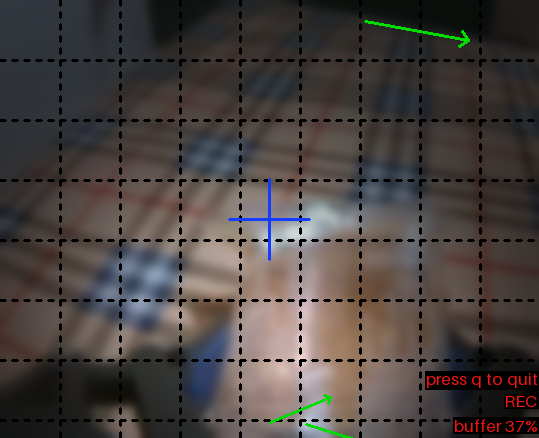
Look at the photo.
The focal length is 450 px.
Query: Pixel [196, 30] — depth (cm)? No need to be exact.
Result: Roughly 42 cm.
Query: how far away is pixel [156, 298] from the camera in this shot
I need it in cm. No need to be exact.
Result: Roughly 18 cm.
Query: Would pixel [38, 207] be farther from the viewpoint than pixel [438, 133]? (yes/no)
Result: No.
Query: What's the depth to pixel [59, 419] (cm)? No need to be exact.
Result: Roughly 7 cm.
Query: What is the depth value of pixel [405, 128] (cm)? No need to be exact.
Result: Roughly 27 cm.
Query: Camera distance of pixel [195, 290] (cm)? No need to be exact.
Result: Roughly 18 cm.
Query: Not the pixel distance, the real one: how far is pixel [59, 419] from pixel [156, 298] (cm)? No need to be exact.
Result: Roughly 11 cm.
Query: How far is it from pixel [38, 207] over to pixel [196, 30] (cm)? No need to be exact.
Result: Roughly 28 cm.
